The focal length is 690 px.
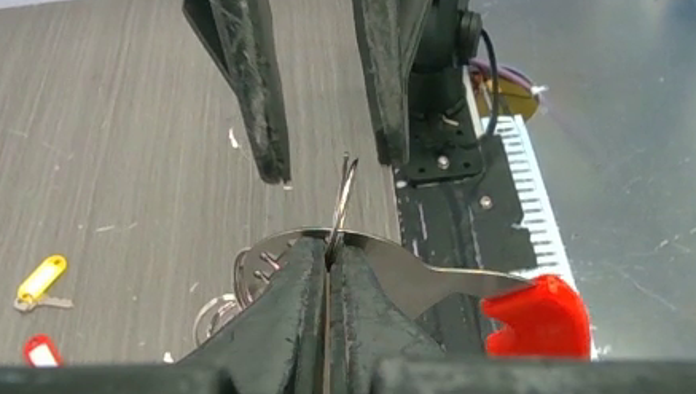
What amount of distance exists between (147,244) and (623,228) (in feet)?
1.331

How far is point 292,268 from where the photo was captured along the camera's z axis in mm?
122

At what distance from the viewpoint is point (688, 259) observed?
0.543 metres

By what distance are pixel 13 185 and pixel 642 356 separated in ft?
1.906

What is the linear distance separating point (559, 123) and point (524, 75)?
0.241 feet

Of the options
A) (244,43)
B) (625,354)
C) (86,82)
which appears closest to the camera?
(244,43)

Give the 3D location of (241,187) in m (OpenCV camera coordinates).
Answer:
(-0.100, -0.009, 0.640)

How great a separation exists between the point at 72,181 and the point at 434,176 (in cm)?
35.0

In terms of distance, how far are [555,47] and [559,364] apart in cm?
72.7

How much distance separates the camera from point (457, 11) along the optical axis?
0.545 meters

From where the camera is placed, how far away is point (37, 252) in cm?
61.7

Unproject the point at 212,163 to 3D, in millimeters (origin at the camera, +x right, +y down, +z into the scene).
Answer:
(-131, -33, 664)

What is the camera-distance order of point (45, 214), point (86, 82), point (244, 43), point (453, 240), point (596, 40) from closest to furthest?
point (244, 43) < point (453, 240) < point (45, 214) < point (596, 40) < point (86, 82)

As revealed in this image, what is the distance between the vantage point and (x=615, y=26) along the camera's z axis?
72.4 cm

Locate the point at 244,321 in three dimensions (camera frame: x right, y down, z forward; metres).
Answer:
(-0.015, 0.017, 0.097)

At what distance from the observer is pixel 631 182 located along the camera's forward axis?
23.45 inches

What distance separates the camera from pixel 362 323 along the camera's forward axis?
0.095 meters

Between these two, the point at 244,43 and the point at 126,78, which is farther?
the point at 126,78

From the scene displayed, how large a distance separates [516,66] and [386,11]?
597 millimetres

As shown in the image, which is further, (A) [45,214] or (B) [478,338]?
(A) [45,214]

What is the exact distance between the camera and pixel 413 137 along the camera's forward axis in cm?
63.9

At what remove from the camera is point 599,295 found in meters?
0.532

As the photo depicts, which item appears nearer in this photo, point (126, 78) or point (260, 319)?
point (260, 319)
